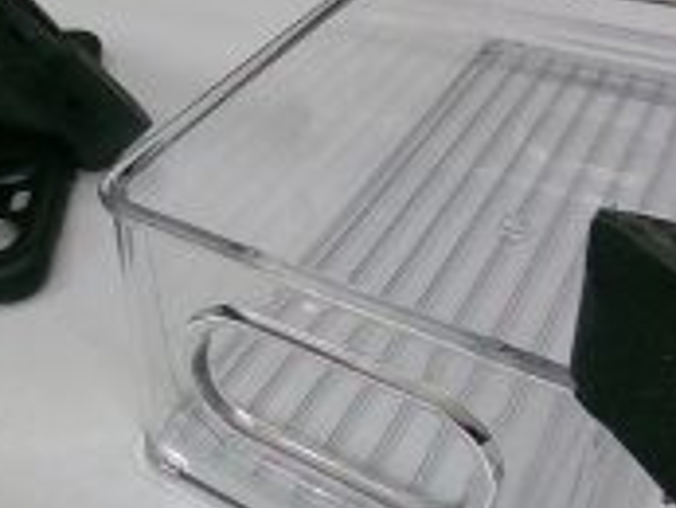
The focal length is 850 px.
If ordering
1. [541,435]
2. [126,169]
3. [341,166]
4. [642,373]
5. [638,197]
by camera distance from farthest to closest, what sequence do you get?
1. [638,197]
2. [341,166]
3. [126,169]
4. [541,435]
5. [642,373]

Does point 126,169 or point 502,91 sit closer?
point 126,169

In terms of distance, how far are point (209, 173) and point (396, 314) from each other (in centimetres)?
6.7

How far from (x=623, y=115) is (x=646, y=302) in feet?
0.816

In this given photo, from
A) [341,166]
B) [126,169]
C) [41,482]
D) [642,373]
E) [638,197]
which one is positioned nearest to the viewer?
[642,373]

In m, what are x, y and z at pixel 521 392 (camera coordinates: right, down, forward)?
(0.024, 0.019, 0.124)

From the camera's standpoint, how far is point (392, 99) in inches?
10.88

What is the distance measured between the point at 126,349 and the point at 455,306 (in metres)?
0.087

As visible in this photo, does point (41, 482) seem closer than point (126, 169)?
No

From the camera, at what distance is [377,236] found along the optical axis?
0.851 feet

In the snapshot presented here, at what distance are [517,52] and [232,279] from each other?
250 millimetres

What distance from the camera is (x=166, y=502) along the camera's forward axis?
0.182m

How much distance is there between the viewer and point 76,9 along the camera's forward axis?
385 mm

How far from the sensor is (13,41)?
0.231 metres

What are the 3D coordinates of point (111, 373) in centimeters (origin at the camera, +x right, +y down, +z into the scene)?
(-5.7, 3.0, 21.0)

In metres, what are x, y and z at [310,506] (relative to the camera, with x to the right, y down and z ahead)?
(-0.007, 0.052, 0.183)

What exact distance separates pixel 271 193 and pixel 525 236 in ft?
0.286

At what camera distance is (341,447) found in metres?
0.195

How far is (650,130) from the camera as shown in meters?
0.315

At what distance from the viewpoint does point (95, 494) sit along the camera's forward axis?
18.2 cm

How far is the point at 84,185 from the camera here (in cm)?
27.2

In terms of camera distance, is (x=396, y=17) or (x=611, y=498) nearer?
(x=611, y=498)

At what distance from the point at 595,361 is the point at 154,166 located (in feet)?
0.294
